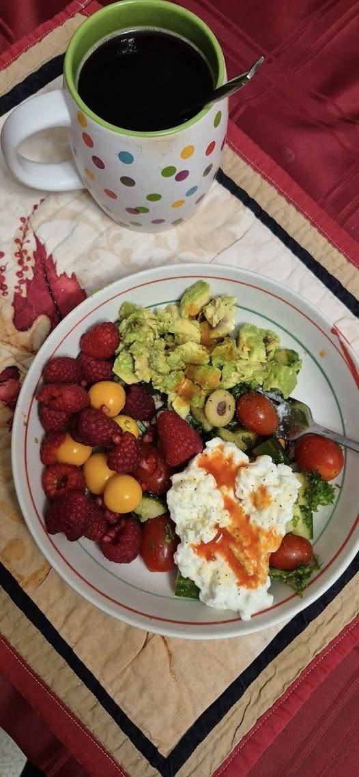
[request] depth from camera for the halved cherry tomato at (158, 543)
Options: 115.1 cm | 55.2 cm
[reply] 55.2 cm
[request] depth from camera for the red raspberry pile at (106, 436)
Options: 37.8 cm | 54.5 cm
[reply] 54.5 cm
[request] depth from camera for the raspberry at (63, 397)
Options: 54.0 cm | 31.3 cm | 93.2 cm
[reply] 54.0 cm
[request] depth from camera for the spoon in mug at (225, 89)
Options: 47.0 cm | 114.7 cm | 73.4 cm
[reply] 47.0 cm
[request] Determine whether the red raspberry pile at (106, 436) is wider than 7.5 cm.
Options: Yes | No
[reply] Yes
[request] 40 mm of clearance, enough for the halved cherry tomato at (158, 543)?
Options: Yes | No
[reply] Yes
